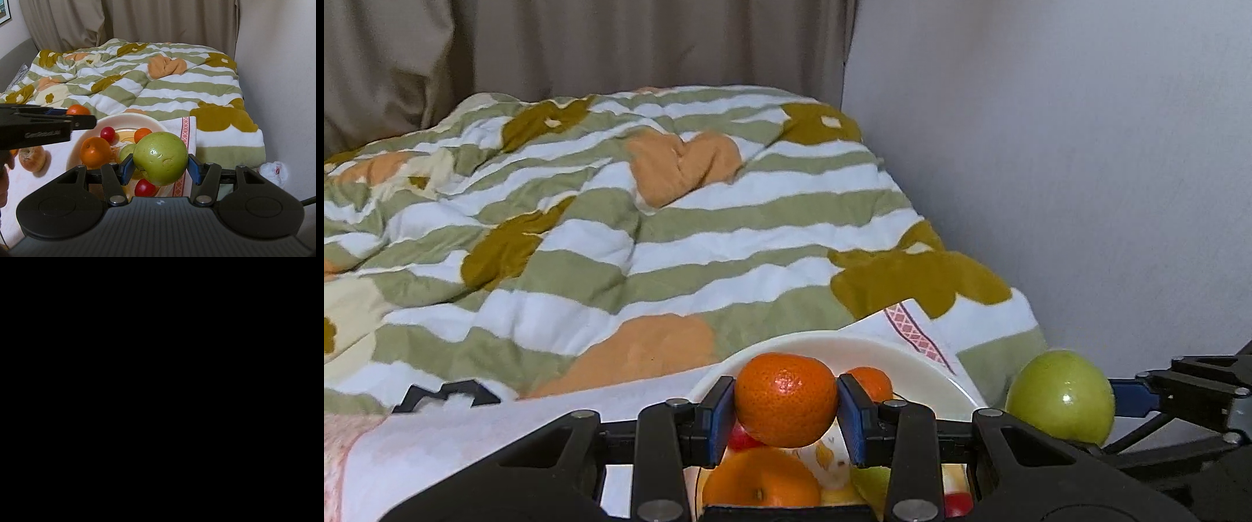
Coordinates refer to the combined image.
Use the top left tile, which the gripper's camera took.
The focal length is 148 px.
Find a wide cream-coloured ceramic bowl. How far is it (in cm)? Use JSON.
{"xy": [126, 119], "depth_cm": 29.2}
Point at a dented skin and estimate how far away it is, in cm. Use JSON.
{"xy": [160, 158], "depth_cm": 11.2}
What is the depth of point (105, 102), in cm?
59.2
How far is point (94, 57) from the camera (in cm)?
96.1
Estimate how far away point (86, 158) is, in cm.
22.0
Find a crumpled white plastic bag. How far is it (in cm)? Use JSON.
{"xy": [273, 173], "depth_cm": 43.7}
